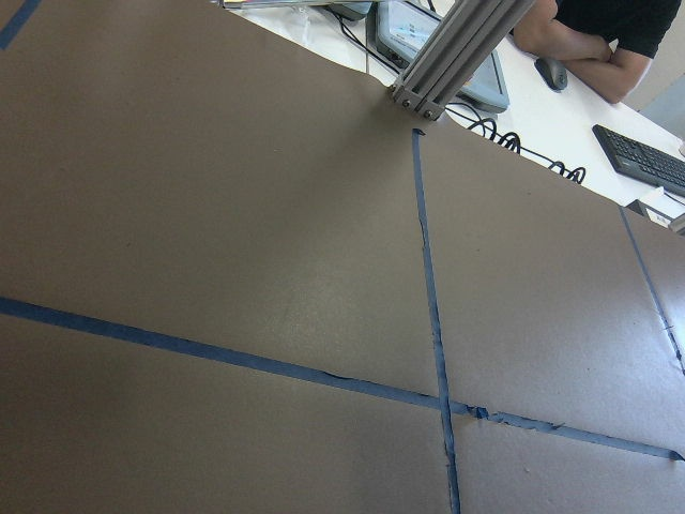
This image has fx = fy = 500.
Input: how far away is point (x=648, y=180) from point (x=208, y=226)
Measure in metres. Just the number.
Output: 1.166
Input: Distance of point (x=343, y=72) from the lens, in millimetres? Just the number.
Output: 592
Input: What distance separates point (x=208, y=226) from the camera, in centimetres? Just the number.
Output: 38.6
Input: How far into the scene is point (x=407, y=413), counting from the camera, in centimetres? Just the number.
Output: 38.6
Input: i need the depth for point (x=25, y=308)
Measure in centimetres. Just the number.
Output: 29.2
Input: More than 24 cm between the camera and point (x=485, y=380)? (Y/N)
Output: Y.
